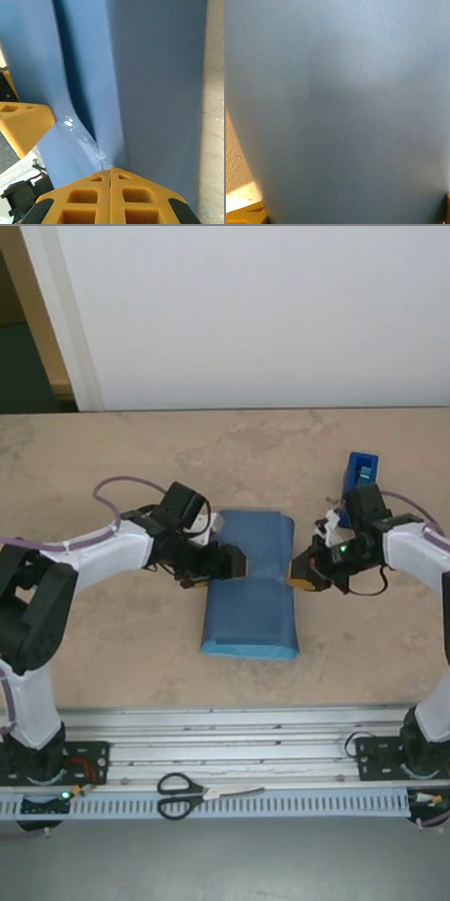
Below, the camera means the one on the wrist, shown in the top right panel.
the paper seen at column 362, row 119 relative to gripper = Right: 0.000 metres; up: 0.047 metres; back: 0.011 metres
